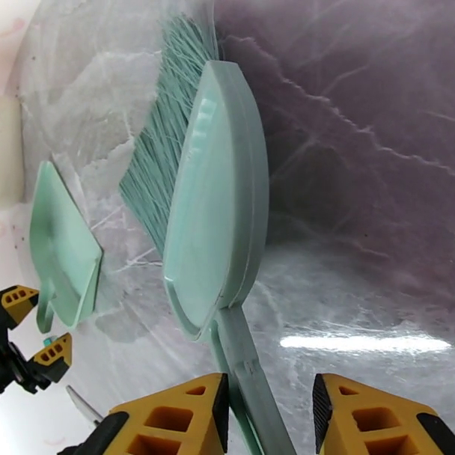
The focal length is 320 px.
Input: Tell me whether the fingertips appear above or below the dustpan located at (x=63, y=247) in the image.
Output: below
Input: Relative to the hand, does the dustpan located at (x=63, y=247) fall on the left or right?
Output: left
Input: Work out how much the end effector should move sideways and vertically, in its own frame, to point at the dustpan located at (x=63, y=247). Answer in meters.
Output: 0.222 to the left / 0.062 down
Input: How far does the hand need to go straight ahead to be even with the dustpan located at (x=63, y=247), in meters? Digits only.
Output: 0.183
